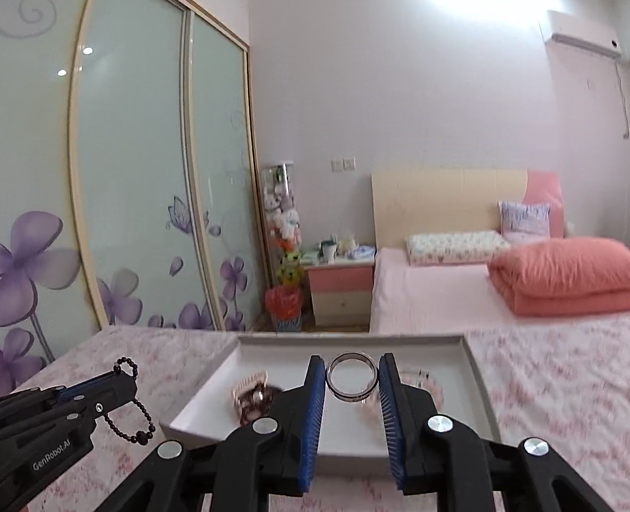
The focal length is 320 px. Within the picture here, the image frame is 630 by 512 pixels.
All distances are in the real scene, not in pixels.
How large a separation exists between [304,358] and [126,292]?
1048 mm

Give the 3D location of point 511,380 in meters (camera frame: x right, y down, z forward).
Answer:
(0.229, 0.144, 0.300)

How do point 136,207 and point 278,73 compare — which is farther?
point 278,73

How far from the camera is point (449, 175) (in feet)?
6.734

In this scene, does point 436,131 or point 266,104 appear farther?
point 266,104

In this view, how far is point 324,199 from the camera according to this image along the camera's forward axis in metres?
2.353

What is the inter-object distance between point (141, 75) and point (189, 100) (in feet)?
1.222

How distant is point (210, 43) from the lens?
5.471ft

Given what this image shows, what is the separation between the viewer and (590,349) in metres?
0.308

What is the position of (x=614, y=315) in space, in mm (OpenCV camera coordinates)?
(1185, 209, 827)

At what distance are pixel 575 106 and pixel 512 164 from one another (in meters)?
0.862

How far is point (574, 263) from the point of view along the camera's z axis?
92.6 centimetres

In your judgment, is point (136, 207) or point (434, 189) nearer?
point (136, 207)

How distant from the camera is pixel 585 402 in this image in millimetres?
221

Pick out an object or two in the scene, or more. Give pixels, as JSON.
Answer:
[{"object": "dark metal bangle", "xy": [351, 378]}]

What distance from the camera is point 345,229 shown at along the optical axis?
93.11 inches

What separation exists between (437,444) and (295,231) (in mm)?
2242

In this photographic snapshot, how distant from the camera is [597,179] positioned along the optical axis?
1775 mm
